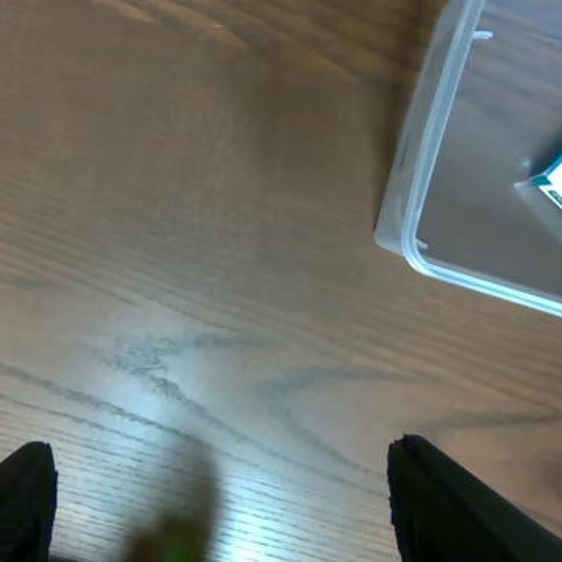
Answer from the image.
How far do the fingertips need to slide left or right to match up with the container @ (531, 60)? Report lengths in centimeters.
19.0 cm to the right.
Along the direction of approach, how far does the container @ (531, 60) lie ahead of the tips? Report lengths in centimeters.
Approximately 29.1 cm.
